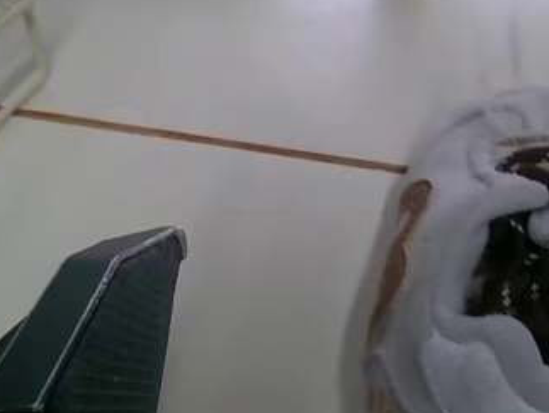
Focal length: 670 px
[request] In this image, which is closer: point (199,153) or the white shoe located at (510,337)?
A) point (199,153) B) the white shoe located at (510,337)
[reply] B
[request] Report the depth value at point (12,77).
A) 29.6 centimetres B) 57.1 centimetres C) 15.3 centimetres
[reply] A
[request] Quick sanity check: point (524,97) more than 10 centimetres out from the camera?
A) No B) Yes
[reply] B
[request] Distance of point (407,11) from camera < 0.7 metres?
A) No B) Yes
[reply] B
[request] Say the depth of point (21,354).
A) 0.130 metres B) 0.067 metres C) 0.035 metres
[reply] B
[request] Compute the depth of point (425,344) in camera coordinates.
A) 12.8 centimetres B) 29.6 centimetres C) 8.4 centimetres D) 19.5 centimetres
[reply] A
